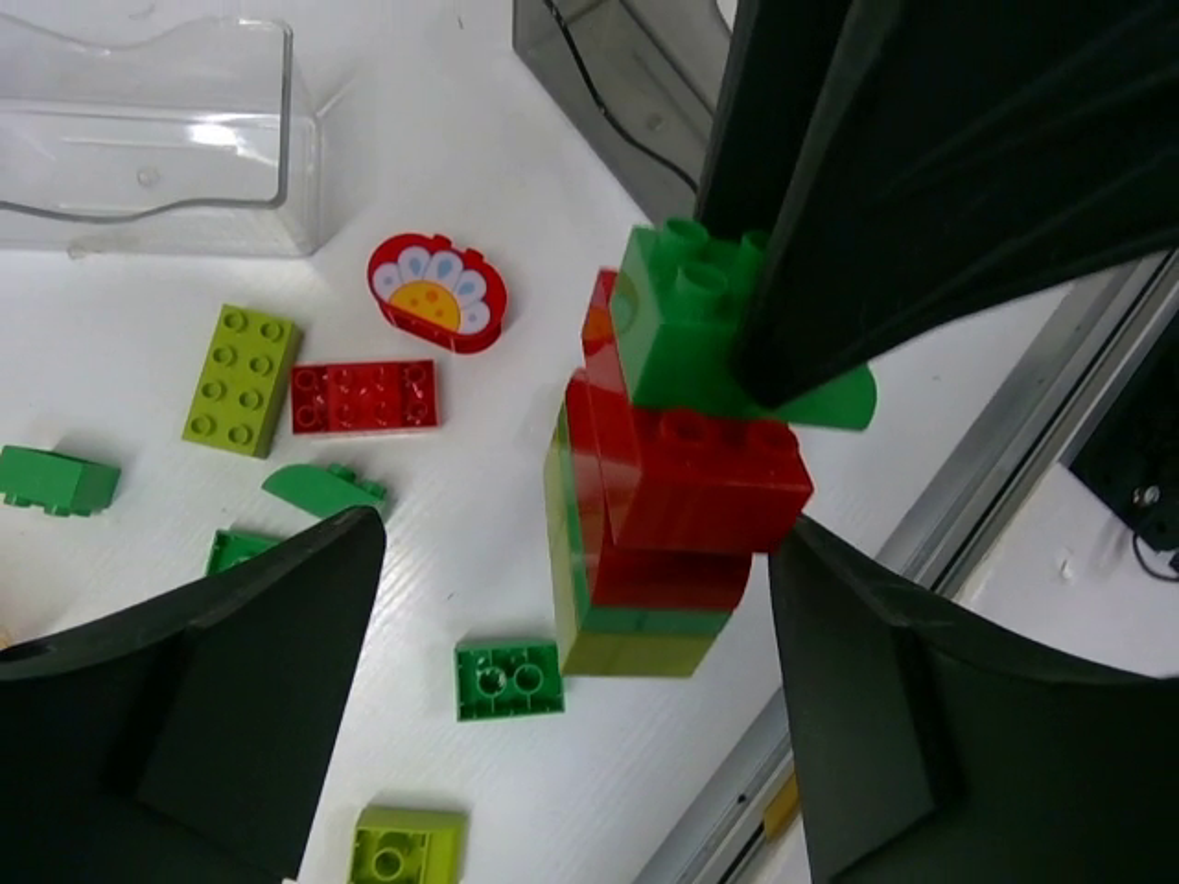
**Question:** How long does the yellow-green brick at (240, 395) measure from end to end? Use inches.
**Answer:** close to 2.4 inches

